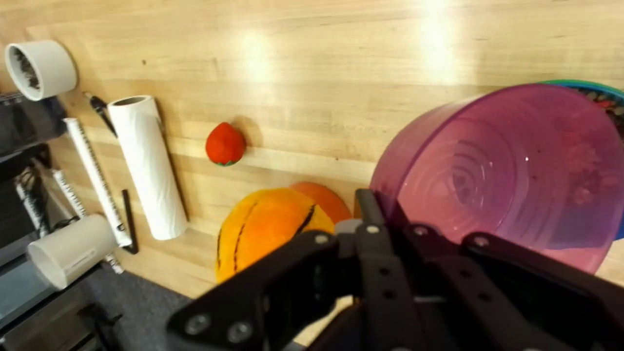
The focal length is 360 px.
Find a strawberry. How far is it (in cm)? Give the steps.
Position in the image: (225, 143)
Opposite edges: (215, 163), (236, 128)
Size in pixels = sqrt((236 - 215)**2 + (163 - 128)**2) = 41 px
Real size ~ 4.7 cm
Distance = focal length * real size / size in pixels = 360 * 4.7 / 41 = 41.3 cm
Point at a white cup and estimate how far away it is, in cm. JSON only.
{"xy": [41, 70], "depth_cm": 50.2}
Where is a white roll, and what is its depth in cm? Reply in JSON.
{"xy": [146, 165], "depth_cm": 48.4}
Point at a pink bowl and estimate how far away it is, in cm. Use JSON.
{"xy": [463, 171], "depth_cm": 20.7}
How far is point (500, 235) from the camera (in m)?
0.207
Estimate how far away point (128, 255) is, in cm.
72.8
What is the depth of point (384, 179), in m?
0.162
